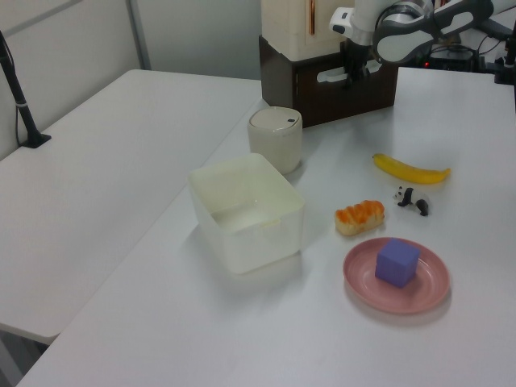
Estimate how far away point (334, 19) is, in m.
1.22
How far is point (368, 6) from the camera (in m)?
1.12
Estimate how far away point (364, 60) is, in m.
1.28
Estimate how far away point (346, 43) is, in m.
1.27
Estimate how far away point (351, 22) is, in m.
1.19
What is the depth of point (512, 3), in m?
0.94
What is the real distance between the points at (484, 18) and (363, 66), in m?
0.37
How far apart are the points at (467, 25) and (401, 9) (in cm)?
16.0
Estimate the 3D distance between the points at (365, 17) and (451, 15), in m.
0.22
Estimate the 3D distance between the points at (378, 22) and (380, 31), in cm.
10.0
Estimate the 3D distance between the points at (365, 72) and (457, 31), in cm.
32.2
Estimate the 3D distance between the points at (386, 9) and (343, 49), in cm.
23.5
